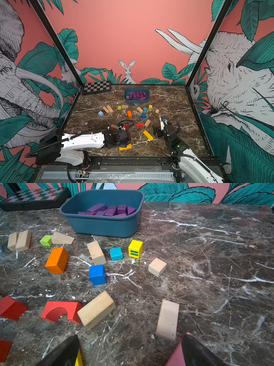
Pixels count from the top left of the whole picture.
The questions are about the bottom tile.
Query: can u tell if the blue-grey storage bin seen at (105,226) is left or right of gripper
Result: left
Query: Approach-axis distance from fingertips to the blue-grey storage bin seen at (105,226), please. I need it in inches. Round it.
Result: 11 inches
